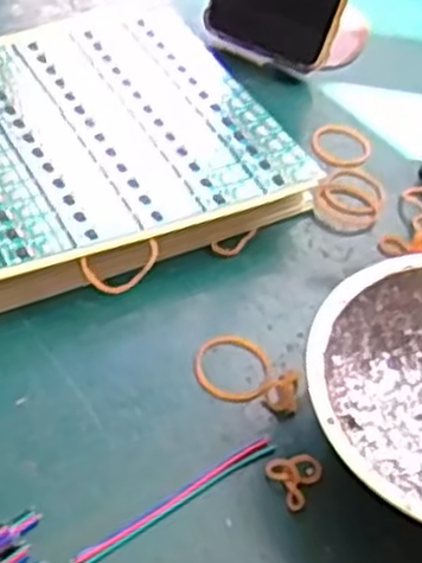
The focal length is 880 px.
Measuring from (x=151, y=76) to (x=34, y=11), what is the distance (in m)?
0.126

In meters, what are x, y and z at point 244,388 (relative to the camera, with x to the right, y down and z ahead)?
(0.014, 0.045, 0.373)

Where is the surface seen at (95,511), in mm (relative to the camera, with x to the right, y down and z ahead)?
(-43, 86, 321)

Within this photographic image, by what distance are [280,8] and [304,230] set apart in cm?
14.9

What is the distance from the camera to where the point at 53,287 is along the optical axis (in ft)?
1.238

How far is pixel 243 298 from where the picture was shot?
0.409m

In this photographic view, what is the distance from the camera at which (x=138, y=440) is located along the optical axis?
1.136 ft

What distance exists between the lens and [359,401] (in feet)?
1.229

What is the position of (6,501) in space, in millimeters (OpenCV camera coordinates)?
(-75, 82, 313)

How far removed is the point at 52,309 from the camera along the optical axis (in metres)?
0.385

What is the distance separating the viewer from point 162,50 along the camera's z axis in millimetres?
487

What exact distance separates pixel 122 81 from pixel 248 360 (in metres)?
0.172

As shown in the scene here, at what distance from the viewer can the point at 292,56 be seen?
21.00 inches

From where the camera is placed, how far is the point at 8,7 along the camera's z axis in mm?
549

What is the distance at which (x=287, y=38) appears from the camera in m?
0.530

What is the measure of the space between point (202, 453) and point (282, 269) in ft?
0.379
